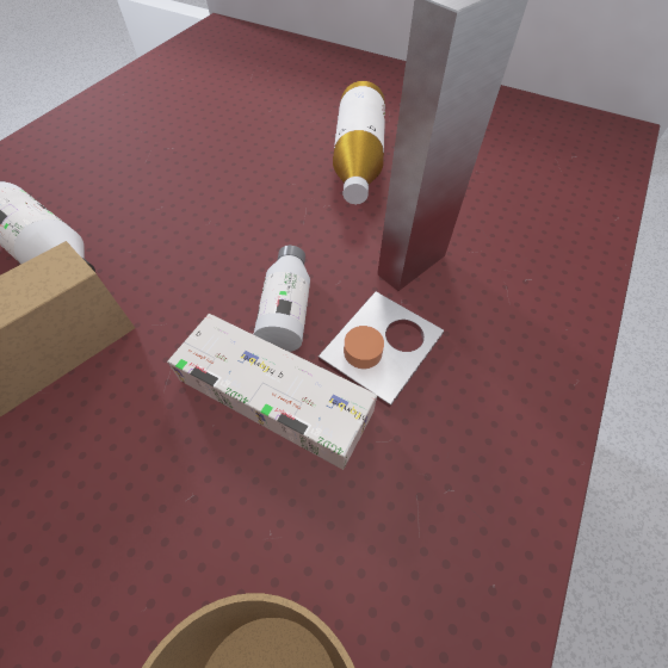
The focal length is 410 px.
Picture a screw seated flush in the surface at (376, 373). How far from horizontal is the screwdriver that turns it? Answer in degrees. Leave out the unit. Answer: 88
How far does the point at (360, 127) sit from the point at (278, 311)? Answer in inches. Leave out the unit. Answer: 11
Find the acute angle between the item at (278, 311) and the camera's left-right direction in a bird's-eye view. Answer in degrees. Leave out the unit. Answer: 86
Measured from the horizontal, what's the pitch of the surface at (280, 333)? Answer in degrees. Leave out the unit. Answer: 89
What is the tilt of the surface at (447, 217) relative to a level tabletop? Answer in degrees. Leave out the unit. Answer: 90
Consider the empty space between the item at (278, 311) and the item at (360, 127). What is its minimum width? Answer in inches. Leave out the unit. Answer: 4
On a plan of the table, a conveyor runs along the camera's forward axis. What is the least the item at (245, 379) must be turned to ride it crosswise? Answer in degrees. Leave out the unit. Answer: 28
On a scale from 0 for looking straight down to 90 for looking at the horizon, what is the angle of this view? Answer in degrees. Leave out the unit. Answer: 33
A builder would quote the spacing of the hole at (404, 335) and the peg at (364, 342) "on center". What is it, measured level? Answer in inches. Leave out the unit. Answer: 2
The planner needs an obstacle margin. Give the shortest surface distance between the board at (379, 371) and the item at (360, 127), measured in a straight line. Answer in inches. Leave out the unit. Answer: 5
